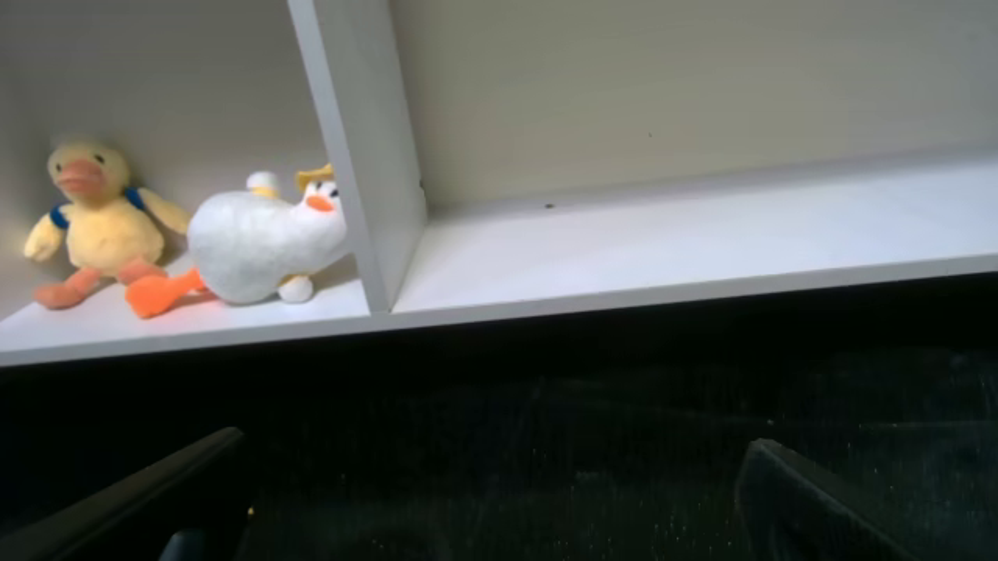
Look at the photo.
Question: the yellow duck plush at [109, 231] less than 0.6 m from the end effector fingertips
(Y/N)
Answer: Y.

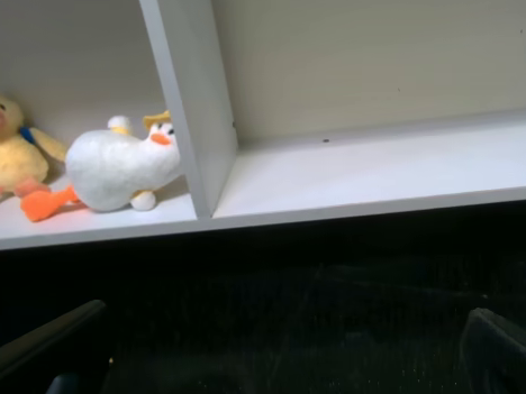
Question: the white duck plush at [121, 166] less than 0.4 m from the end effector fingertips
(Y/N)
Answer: Y.

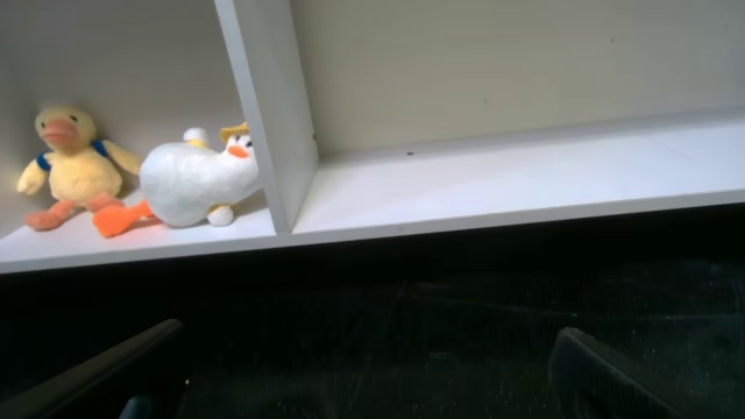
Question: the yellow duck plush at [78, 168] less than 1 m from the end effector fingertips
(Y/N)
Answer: Y.

